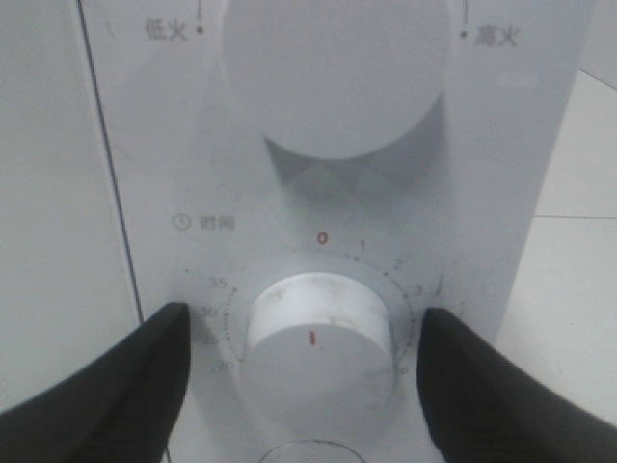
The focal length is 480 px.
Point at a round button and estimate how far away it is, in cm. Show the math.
Location: (333, 77)
Endpoints: (226, 79), (442, 79)
Size in pixels = 442 - 226 = 216 px
Real size ~ 3.5 cm
Distance = focal length * real size / size in pixels = 480 * 3.5 / 216 = 7.8 cm
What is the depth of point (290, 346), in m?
0.105
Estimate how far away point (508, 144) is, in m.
0.098
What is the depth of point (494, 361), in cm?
9.3
